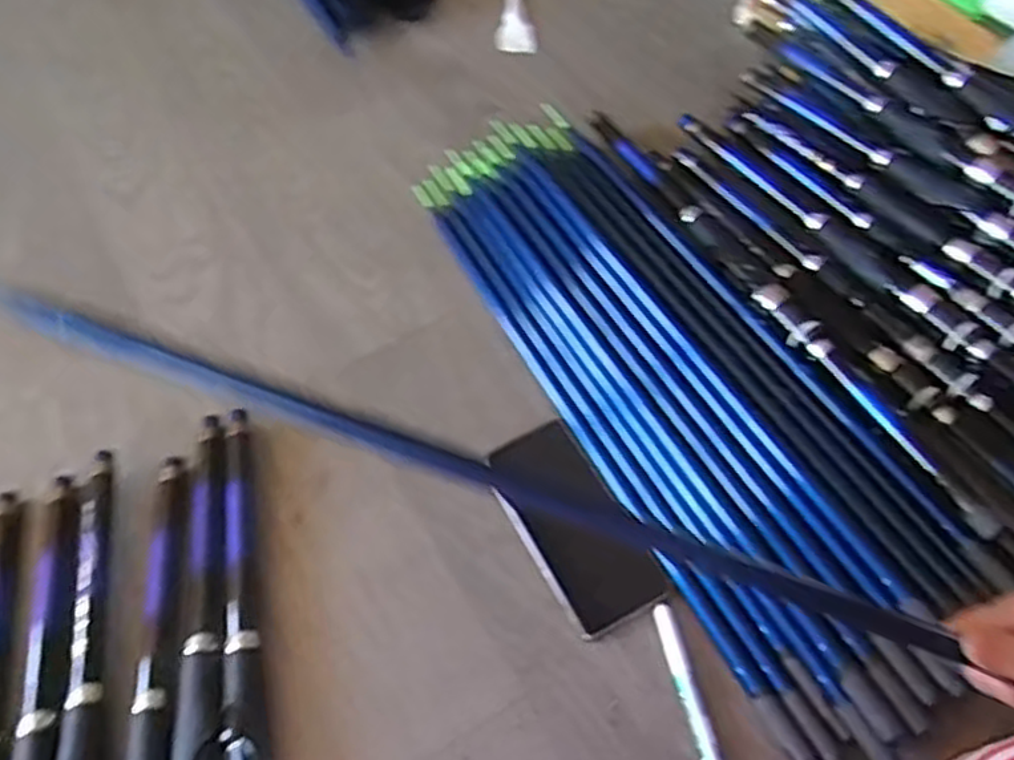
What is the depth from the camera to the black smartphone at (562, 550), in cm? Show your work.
Opposite edges: (512, 439), (631, 618)
Actual size across the line of sight ~ 16.1 cm
Apparent size = sqrt((631 - 512)**2 + (618 - 439)**2) = 215 px
Focal length ~ 850 px
Depth = focal length * actual size / apparent size = 850 * 16.1 / 215 = 63.7 cm
